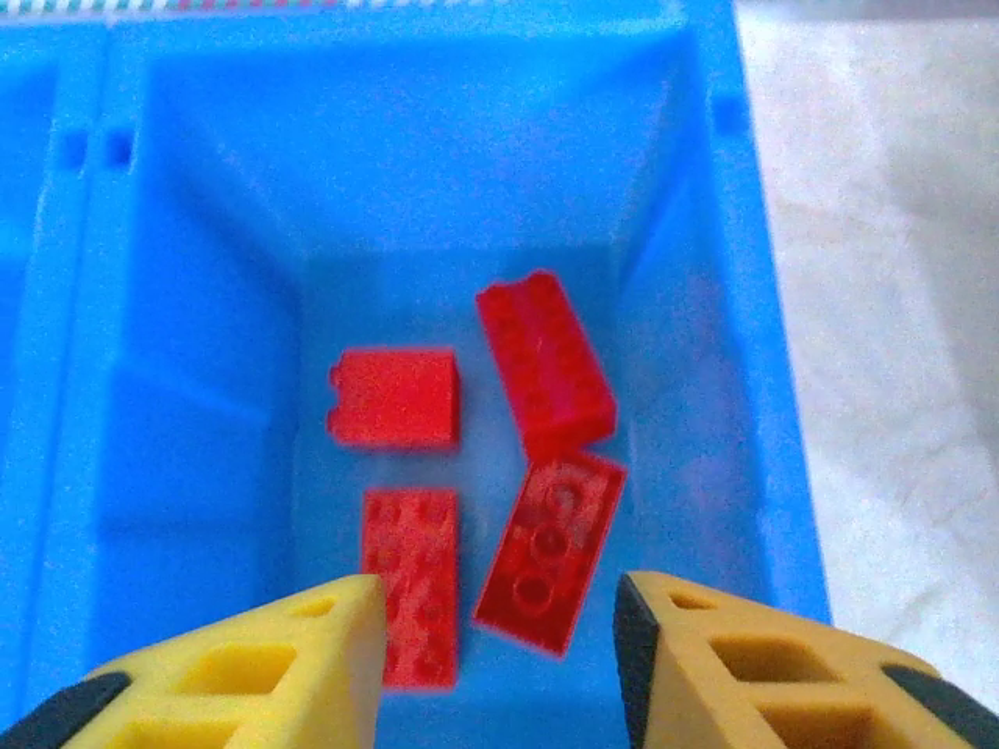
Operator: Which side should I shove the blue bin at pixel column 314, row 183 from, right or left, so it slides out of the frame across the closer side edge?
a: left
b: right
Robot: b
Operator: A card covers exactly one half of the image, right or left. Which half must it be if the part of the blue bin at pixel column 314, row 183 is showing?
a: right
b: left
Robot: a
